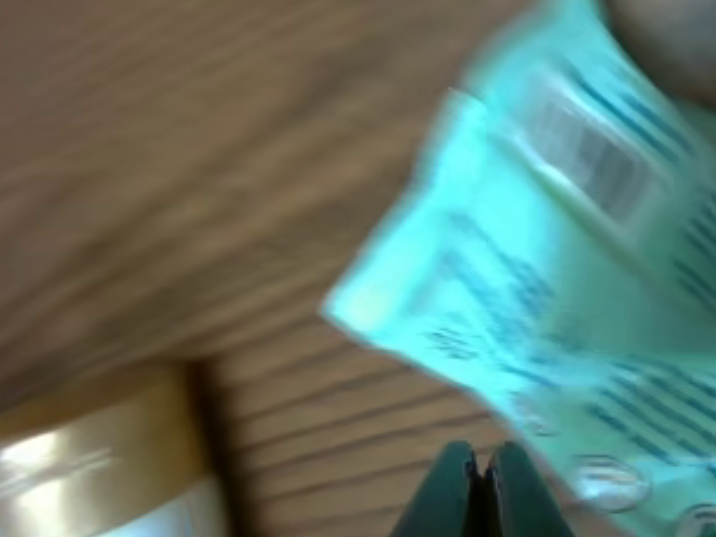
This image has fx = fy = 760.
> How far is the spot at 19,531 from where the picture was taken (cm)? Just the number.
18.1
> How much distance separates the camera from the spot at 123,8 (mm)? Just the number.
198
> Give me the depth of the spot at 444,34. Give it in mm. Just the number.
151
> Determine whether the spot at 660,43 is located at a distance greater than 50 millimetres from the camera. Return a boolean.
True
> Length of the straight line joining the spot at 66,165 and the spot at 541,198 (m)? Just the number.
0.148
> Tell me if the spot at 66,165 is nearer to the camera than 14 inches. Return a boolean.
True
